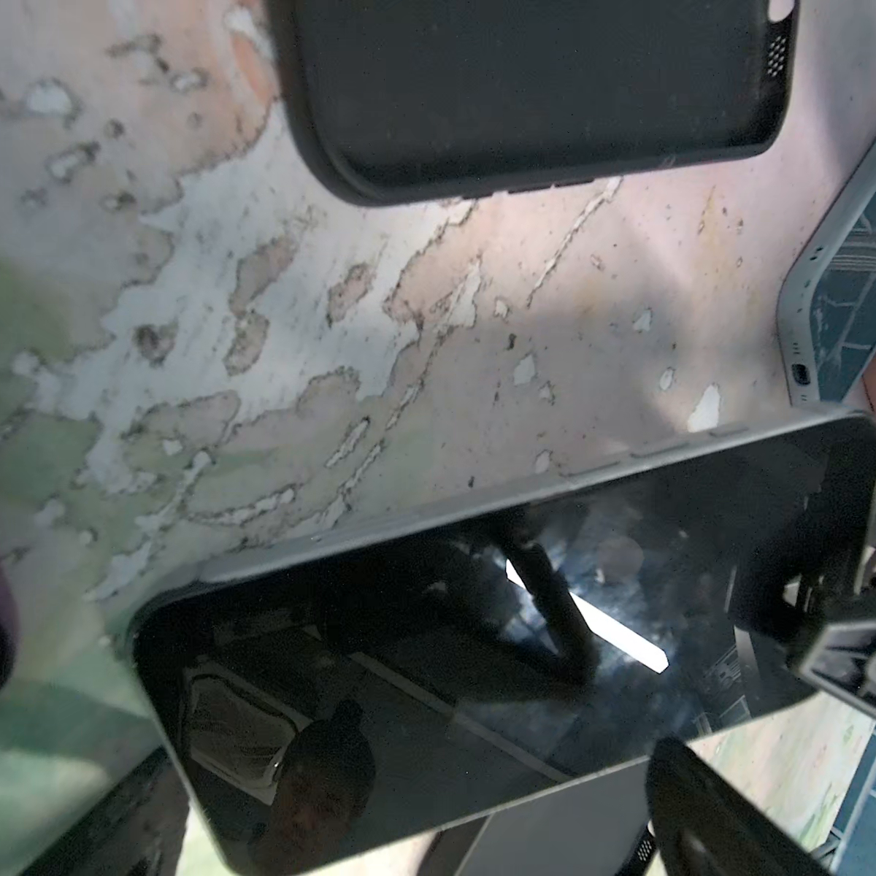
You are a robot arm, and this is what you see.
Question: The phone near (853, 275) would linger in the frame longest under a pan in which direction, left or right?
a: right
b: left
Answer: a

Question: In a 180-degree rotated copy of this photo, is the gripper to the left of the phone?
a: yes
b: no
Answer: b

